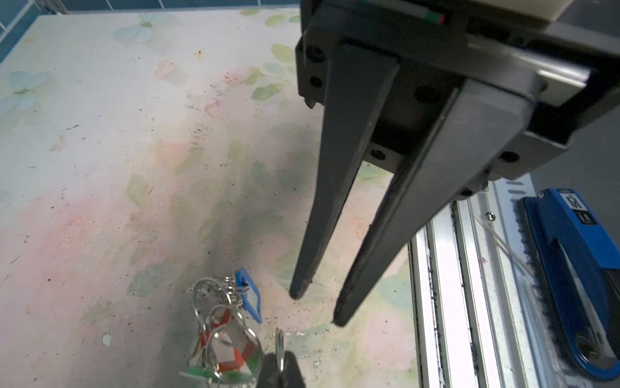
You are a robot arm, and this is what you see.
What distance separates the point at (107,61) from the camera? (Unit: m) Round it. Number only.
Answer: 0.45
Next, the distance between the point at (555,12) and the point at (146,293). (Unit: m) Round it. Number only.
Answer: 0.34
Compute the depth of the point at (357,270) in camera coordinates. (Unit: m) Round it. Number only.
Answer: 0.09
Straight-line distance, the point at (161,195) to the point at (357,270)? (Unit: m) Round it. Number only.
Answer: 0.32
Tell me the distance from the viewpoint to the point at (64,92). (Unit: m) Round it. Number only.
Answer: 0.41
